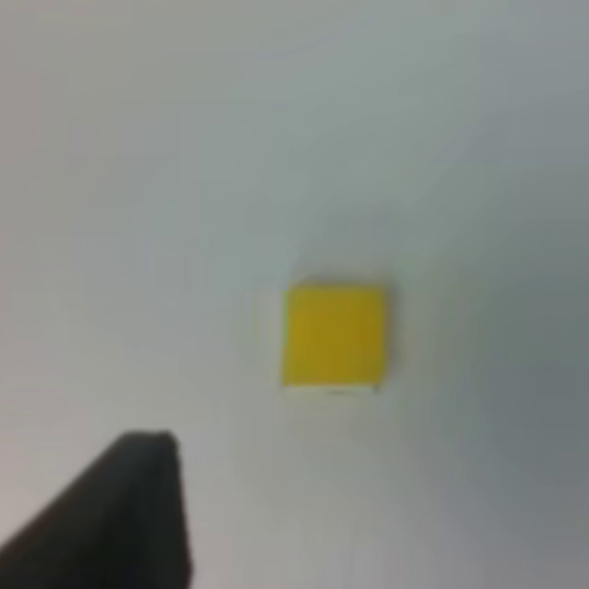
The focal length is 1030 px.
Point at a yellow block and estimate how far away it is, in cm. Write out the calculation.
Position in the image: (335, 346)
Edges: (334, 285), (334, 385)
Apparent span = 385 − 285 = 100 px
True span ≈ 3.9 cm
Depth = focal length × true span ÷ apparent span = 1030 × 3.9 ÷ 100 = 40.2 cm
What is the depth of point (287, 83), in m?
0.474
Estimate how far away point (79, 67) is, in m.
0.464
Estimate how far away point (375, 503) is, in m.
0.434
